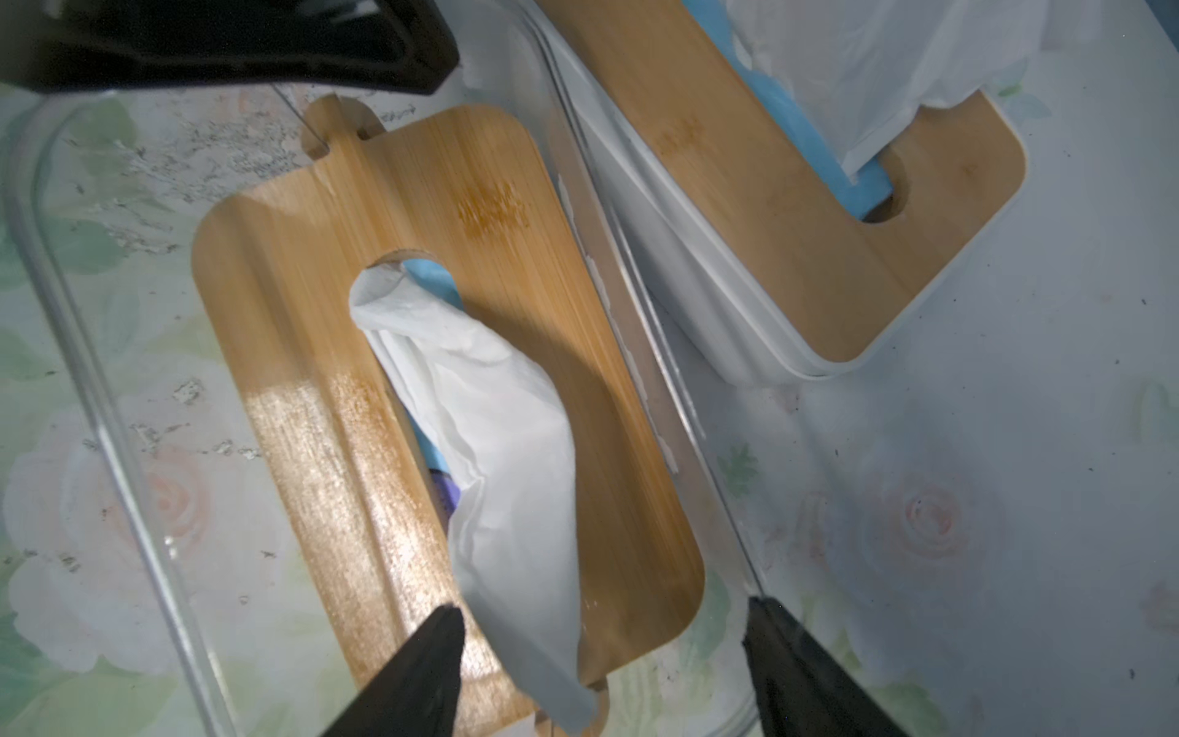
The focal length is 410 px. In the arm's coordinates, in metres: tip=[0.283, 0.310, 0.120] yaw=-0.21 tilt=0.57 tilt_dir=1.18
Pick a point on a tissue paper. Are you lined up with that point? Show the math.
Tissue paper: pixel (481, 400)
Going straight down, the gripper lands at: (584, 567)
Error right in the picture ≈ -0.031 m
Error up in the picture ≈ 0.046 m
Picture right, in the arm's axes = (cos(yaw), sin(yaw)) = (cos(-0.21), sin(-0.21)) = (0.978, -0.208)
Picture up, in the arm's axes = (-sin(yaw), cos(yaw)) = (0.208, 0.978)
Move = error right × picture right + error up × picture up = -0.031 × (0.978, -0.208) + 0.046 × (0.208, 0.978) = (-0.021, 0.051) m
Target = tip + move = (0.283, 0.310) + (-0.021, 0.051) = (0.262, 0.361) m
Length of the move = √((-0.021)² + 0.051²) = 0.055 m
Lined up (within 0.02 m)? 0.055 ≥ 0.02, so no
